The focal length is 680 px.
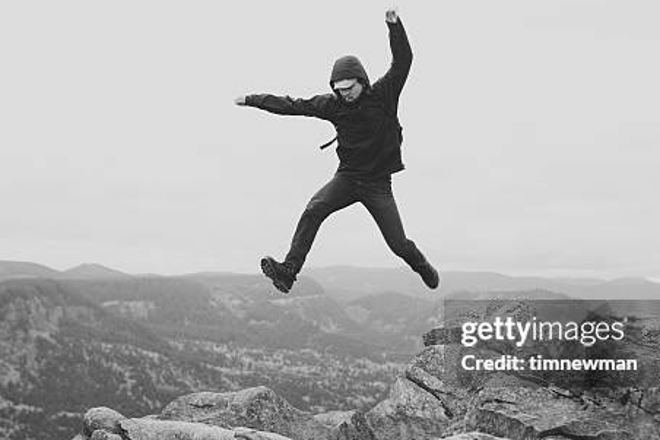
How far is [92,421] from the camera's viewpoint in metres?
22.5

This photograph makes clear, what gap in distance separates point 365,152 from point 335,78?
1338 millimetres

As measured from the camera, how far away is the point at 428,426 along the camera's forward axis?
68.7 feet

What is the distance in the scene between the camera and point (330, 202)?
11.6 metres

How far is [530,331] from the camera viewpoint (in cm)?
1813

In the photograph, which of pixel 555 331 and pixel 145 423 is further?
pixel 145 423

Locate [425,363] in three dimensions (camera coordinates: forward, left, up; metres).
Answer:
(22.22, -3.15, -4.70)

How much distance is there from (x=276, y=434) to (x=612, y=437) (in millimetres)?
11740

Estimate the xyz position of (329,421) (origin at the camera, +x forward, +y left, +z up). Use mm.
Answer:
(29064, 26, -8632)

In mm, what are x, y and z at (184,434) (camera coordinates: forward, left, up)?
(20886, 4422, -6547)

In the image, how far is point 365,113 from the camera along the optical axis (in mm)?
10864

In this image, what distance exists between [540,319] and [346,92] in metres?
10.1

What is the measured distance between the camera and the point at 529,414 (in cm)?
1529

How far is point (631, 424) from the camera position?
547 inches

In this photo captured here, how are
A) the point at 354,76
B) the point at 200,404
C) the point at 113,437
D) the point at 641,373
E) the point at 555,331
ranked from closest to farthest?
the point at 354,76, the point at 641,373, the point at 555,331, the point at 113,437, the point at 200,404

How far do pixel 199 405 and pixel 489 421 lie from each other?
12.8 metres

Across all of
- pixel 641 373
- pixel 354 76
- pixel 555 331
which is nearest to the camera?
pixel 354 76

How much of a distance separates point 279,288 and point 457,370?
11554 millimetres

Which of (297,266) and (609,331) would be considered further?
(609,331)

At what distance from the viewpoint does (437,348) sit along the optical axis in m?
22.2

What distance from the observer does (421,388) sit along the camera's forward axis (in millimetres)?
21828

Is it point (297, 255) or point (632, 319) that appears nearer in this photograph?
point (297, 255)

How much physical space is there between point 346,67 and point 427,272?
397 centimetres
